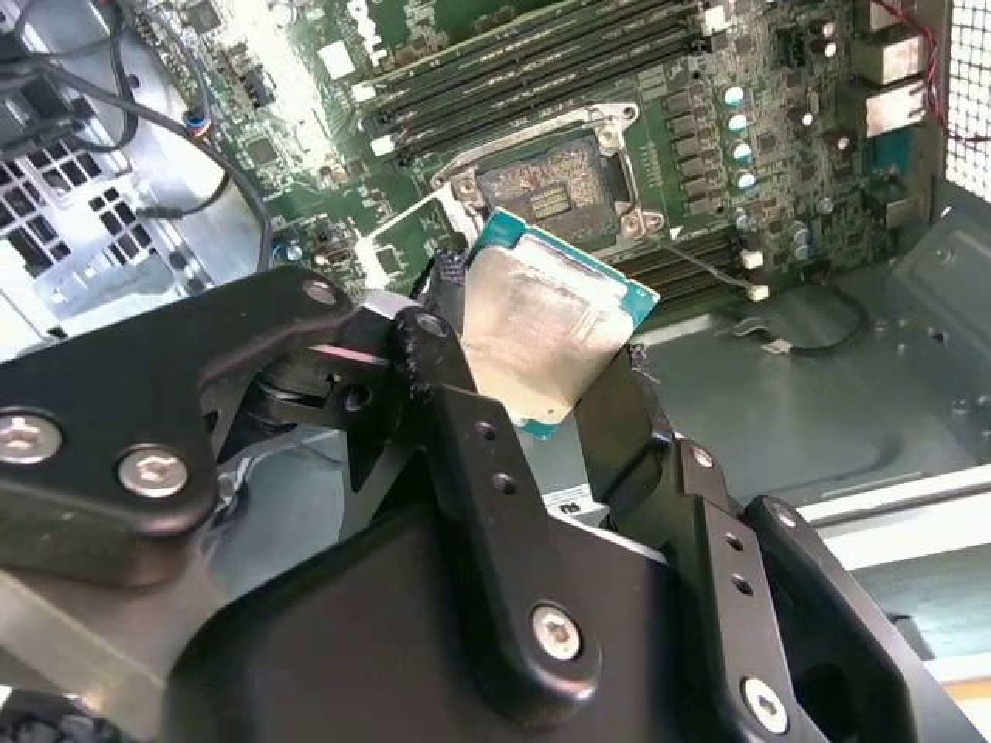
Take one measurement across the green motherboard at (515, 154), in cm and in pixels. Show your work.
Actual span ≈ 31.8 cm
Endpoints: (228, 154), (906, 154)
Span in pixels = 906 - 228 = 678 px
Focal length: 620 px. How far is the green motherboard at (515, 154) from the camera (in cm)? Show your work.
Depth = focal length · actual span / span in pixels = 620 · 31.8 / 678 = 29.1 cm
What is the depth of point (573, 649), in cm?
6.2
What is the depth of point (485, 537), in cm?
6.9
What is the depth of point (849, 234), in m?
0.313
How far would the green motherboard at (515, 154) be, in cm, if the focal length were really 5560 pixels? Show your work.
Depth = focal length · actual span / span in pixels = 5560 · 31.8 / 678 = 260.8 cm
